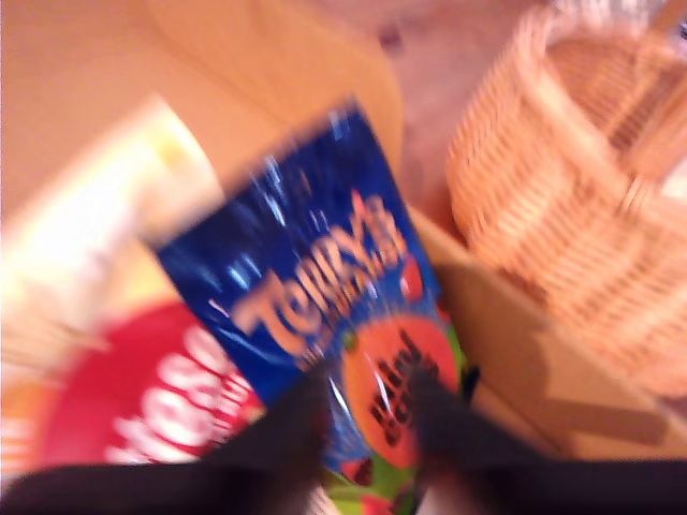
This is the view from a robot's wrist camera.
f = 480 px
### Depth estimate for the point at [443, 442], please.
approximately 8.6 centimeters

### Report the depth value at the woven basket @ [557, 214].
approximately 23.3 centimeters

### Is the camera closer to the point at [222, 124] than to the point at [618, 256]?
no

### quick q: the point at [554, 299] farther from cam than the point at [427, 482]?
yes

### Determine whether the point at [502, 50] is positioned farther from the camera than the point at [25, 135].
yes

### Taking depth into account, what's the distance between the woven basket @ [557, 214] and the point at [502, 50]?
approximately 37.3 centimeters

